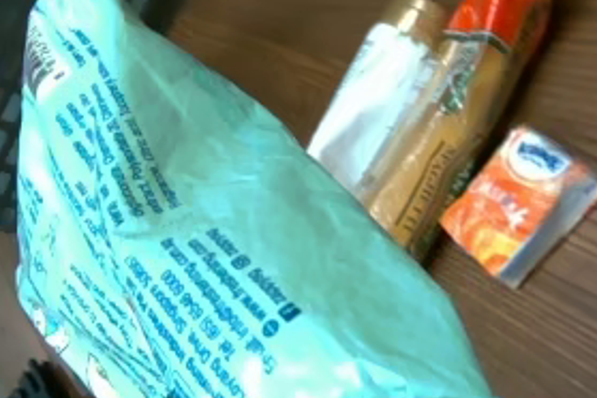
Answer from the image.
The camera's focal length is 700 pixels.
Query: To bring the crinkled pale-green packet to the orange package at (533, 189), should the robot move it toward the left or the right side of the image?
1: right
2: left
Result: 1: right
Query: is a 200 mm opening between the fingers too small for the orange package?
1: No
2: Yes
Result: 1: No
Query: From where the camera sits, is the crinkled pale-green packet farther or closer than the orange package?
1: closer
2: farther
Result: 1: closer
